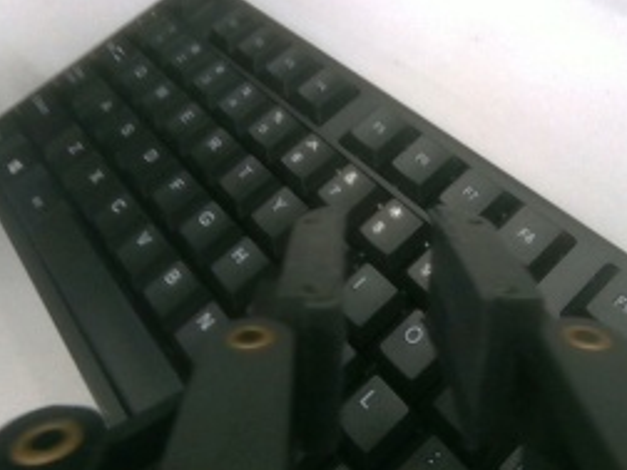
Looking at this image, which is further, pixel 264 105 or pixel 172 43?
pixel 172 43

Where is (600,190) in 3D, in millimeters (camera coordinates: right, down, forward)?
(90, -14, 164)

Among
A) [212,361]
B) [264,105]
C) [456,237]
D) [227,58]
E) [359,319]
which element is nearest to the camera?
[212,361]

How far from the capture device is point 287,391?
0.062m

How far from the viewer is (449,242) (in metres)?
0.089

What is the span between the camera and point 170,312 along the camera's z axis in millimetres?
156

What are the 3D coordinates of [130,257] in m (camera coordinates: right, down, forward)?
(-0.056, 0.007, 0.170)

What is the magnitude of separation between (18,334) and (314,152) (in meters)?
0.119

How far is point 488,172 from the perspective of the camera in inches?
6.01

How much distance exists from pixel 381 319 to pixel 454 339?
2.09 inches

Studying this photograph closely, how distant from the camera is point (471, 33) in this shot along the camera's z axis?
21.1cm

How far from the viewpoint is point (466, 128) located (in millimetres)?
189

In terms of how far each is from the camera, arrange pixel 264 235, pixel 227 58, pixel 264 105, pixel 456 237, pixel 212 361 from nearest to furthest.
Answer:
pixel 212 361, pixel 456 237, pixel 264 235, pixel 264 105, pixel 227 58

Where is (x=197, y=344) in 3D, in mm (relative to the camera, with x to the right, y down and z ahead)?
(-30, 29, 146)

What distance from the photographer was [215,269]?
0.521ft

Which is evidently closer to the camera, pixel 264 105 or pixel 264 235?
pixel 264 235

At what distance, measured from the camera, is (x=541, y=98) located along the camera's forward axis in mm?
187

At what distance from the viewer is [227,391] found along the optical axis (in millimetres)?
62

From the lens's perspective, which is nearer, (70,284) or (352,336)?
(352,336)

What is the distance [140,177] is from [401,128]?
0.292 feet

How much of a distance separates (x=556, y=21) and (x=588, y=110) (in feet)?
0.156

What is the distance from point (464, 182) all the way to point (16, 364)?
15.5cm

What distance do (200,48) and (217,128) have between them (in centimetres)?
4.4
